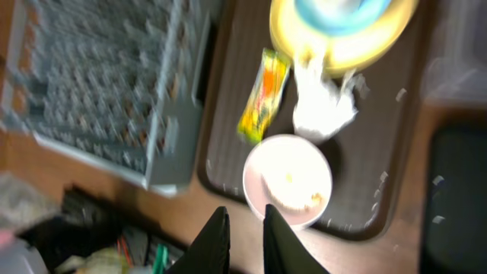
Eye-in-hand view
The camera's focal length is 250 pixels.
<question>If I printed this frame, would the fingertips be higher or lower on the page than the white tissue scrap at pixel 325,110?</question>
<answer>The fingertips are lower in the frame.</answer>
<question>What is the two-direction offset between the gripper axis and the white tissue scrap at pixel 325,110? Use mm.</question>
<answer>The in-plane displacement from the gripper axis to the white tissue scrap at pixel 325,110 amounts to 107 millimeters to the right and 32 millimeters down.</answer>
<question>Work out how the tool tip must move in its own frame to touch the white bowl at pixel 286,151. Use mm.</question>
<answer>Using the gripper's own axes, the move from the fingertips to the white bowl at pixel 286,151 is 63 millimeters to the right, 95 millimeters down and 240 millimeters forward.</answer>
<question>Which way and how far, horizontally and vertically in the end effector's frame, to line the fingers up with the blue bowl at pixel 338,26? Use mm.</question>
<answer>In the end effector's frame, pointing the fingers straight at the blue bowl at pixel 338,26 calls for a shift of 121 millimeters to the right and 69 millimeters up.</answer>
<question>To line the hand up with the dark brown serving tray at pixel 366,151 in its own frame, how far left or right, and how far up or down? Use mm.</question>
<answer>It's 161 millimeters to the right and 80 millimeters down.</answer>
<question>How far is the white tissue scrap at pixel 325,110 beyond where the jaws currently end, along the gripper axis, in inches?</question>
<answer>It's 9.2 inches.</answer>
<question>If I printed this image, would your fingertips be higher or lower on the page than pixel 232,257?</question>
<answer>The fingertips are higher in the image.</answer>
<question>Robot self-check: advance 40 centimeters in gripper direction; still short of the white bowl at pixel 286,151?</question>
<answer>no</answer>
